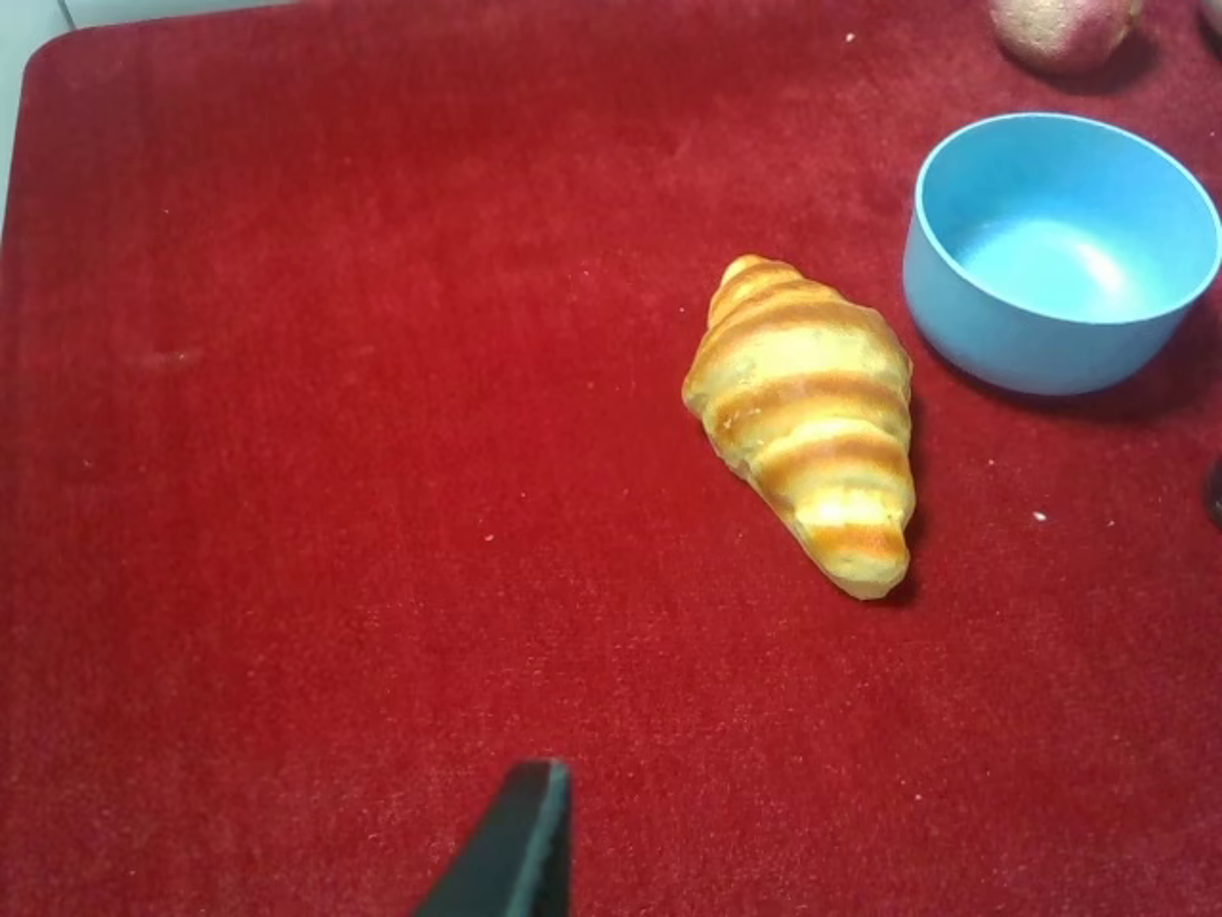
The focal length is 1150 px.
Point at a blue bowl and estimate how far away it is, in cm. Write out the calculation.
Position in the image: (1060, 251)
Edges: (1040, 394), (1086, 119)
Span in pixels = √((1086 - 1040)² + (394 - 119)²) = 279 px
Actual span ≈ 10.9 cm
Depth = focal length · actual span / span in pixels = 1150 · 10.9 / 279 = 44.9 cm
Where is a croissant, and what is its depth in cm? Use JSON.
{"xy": [806, 423], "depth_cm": 37.8}
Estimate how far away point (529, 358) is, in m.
0.437
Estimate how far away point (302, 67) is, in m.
0.532
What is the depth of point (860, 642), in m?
0.373
